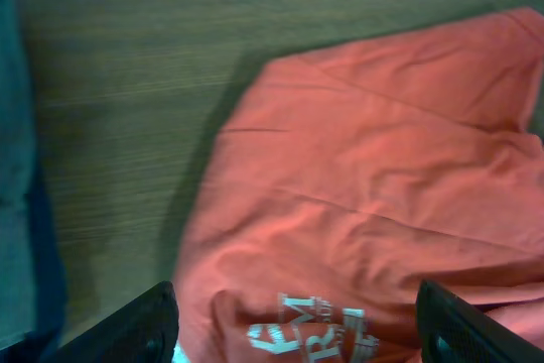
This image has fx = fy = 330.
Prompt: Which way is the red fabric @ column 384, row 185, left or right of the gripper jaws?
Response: Right.

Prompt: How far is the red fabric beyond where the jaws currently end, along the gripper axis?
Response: Approximately 167mm.

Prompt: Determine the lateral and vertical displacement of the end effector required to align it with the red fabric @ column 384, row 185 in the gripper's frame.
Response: Right: 69mm; down: 47mm.

